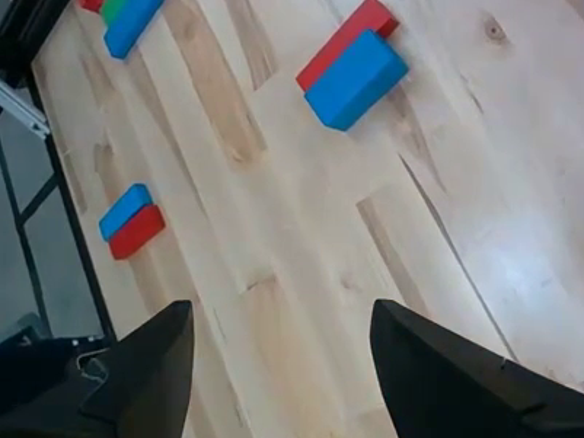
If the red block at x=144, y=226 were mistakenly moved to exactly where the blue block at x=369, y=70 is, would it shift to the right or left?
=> right
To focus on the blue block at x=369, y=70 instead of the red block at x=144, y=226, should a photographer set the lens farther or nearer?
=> nearer
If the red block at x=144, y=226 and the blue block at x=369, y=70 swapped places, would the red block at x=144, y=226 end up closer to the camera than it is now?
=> yes
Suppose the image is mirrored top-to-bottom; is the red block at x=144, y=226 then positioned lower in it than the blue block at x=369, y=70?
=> no
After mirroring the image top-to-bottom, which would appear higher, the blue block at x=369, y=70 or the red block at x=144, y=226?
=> the red block
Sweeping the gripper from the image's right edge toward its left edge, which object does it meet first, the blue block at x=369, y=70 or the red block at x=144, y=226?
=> the blue block
